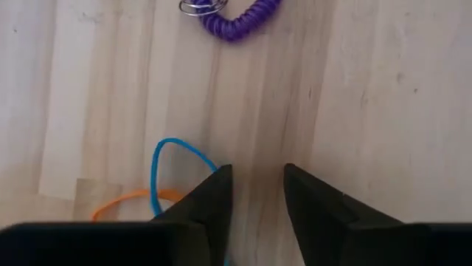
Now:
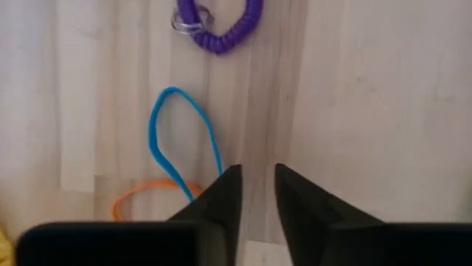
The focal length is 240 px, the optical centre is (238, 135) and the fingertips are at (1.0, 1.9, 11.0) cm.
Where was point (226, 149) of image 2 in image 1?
[234, 155]
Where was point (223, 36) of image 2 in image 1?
[236, 20]
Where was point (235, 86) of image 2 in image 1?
[250, 79]
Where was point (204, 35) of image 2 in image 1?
[215, 19]
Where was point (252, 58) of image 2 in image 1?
[270, 48]
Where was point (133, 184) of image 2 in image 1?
[120, 192]
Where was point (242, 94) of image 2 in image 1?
[255, 90]
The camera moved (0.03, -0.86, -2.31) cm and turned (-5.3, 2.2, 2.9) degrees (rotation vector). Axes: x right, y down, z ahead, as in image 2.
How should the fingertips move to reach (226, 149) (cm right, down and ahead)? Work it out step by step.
Same point in image 1: (234, 155)
Lens distortion: small
Corrected for the turn = (234, 155) rotated by (5.3, -2.2, -2.9) degrees = (225, 133)
Parallax in y = 133 - 149 = -16 px
Pixels from centre = 133 - 135 = -2 px
Depth = (focal length × move down - pixels from centre × move ahead) / parallax = (240 × (-0.86) - (-2) × (-2.31)) / (-16) = (-206.4 - 4.62) / (-16) = -211.02 / (-16) = 13.2 cm
Right of the camera = (x - centre x) × depth / focal length = (226 - 238) × 13.2 / 240 = -0.7 cm
Down from the camera = (y - centre y) × depth / focal length = (149 - 135) × 13.2 / 240 = 0.8 cm
From the fingertips = (right, down, depth) - fingertips = (-0.7, 0.8, 13.2) - (1.0, 1.9, 11.0) = (-1.7, -1.1, 2.2) cm
Is that point where the fingertips would close? no
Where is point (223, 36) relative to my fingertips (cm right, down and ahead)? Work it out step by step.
Same point in image 1: (236, 20)
Lens distortion: small
Corrected for the turn = (236, 20) rotated by (5.3, -2.2, -2.9) degrees = (220, -8)
Parallax in y = -8 - 36 = -44 px
Pixels from centre = -8 - 135 = -143 px
Depth = (focal length × move down - pixels from centre × move ahead) / parallax = (240 × (-0.86) - (-143) × (-2.31)) / (-44) = (-206.4 - 330.33) / (-44) = -536.73 / (-44) = 12.2 cm
Right of the camera = (x - centre x) × depth / focal length = (223 - 238) × 12.2 / 240 = -0.8 cm
Down from the camera = (y - centre y) × depth / focal length = (36 - 135) × 12.2 / 240 = -5.0 cm
From the fingertips = (right, down, depth) - fingertips = (-0.8, -5.0, 12.2) - (1.0, 1.9, 11.0) = (-1.8, -6.9, 1.2) cm
Is that point where the fingertips would close? no
